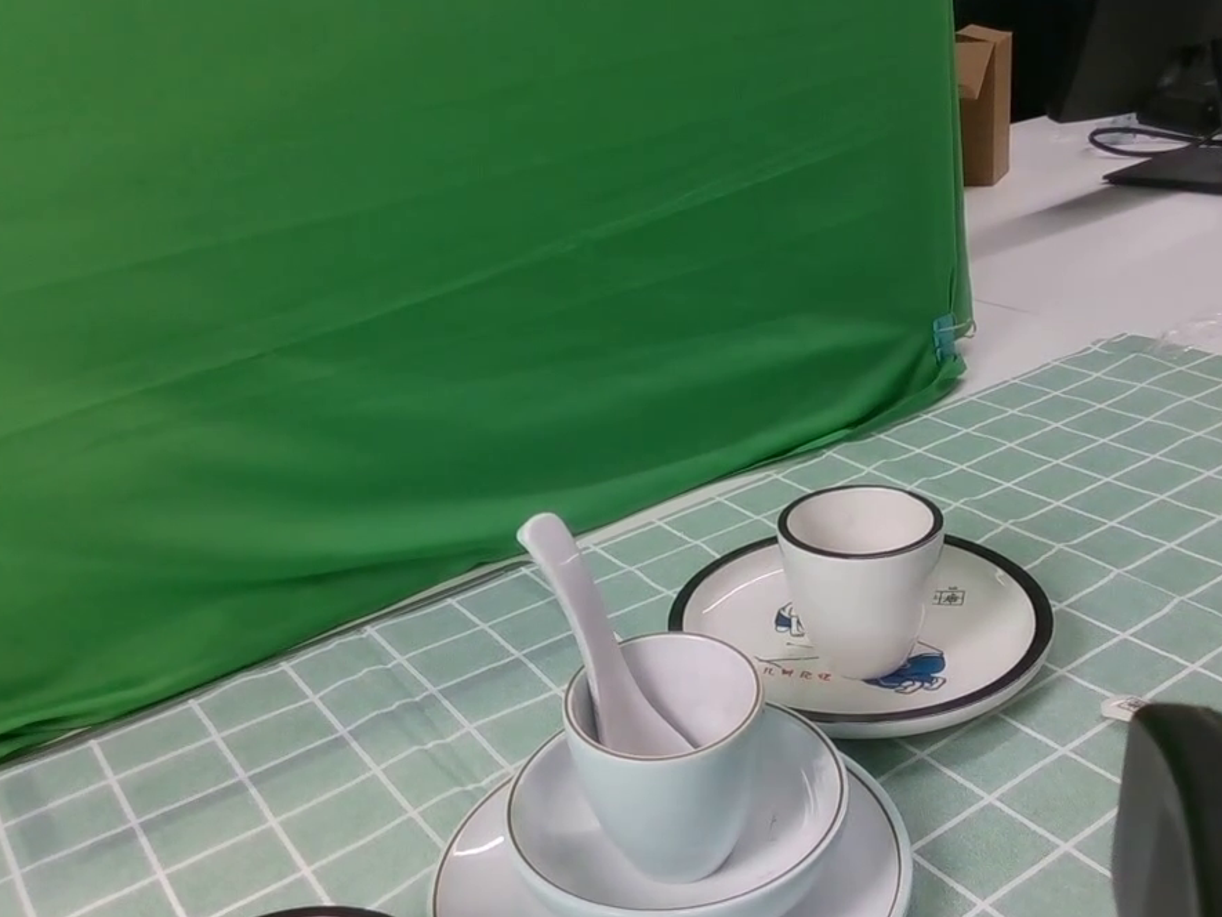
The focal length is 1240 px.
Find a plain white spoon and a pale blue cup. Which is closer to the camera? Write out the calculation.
Plain white spoon: pixel (637, 731), depth ≈ 48.0 cm
Pale blue cup: pixel (667, 800), depth ≈ 43.6 cm
Comparison: 43.6 < 48.0
Closer to the camera: pale blue cup
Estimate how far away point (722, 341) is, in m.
0.82
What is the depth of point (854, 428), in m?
0.90
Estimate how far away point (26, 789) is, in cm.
57.3
